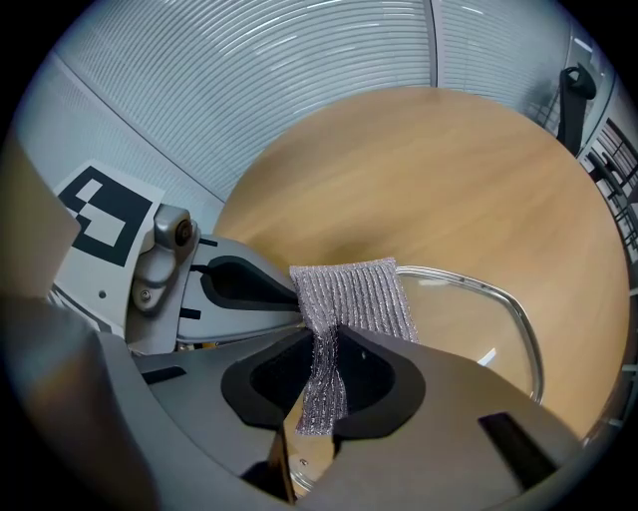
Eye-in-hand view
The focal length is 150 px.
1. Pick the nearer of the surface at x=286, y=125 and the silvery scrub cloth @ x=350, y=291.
the silvery scrub cloth @ x=350, y=291
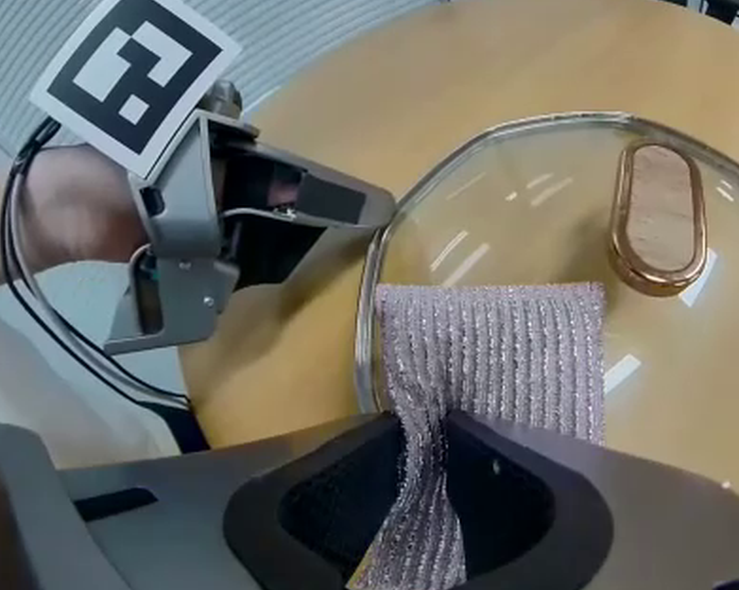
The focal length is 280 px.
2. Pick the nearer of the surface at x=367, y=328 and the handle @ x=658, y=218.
the handle @ x=658, y=218
